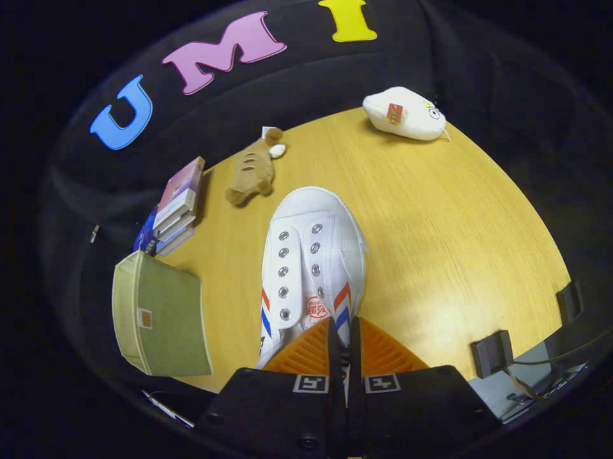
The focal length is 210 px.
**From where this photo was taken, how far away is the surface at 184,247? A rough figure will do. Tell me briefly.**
I'd estimate 21 inches.

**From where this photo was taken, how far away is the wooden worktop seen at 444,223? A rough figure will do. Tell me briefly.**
I'd estimate 11 inches.

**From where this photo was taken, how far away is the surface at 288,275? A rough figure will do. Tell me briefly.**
I'd estimate 6 inches.

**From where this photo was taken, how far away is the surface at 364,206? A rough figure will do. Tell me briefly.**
I'd estimate 14 inches.

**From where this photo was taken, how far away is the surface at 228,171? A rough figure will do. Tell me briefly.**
I'd estimate 25 inches.

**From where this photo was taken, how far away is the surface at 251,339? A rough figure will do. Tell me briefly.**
I'd estimate 12 inches.

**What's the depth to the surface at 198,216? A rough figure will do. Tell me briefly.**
It's about 22 inches away.

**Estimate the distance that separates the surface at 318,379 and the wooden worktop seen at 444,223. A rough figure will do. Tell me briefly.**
12 inches

